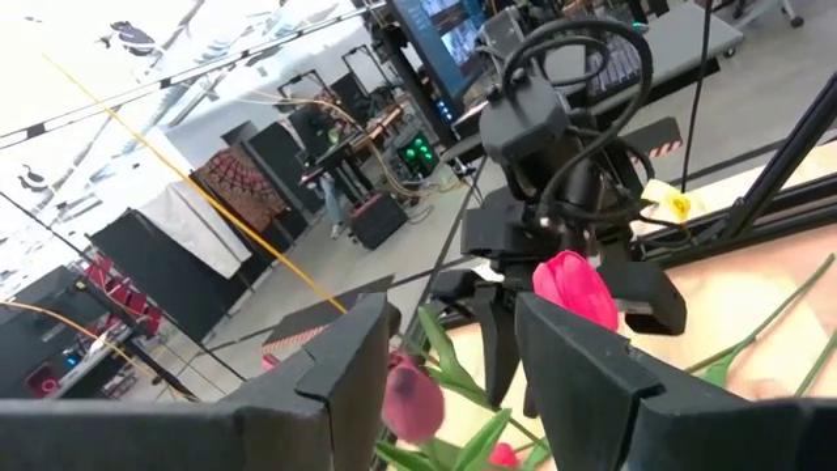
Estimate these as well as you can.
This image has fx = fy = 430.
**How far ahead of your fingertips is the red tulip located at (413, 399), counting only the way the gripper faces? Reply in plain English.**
Along the tool axis, the red tulip located at (413, 399) sits beyond the tool tip by 2.9 in.

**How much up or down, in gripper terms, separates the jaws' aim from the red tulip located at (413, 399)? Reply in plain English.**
Aligning the fingers with the red tulip located at (413, 399), as seen in the wrist camera, takes a vertical move of 3.5 in down.

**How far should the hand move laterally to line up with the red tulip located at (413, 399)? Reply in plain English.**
The side offset from the fingertips to the red tulip located at (413, 399) works out to 0.6 in left.

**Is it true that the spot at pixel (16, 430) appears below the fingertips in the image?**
Yes.

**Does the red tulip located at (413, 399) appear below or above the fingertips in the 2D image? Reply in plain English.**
The red tulip located at (413, 399) appears below the fingertips in the 2D image.

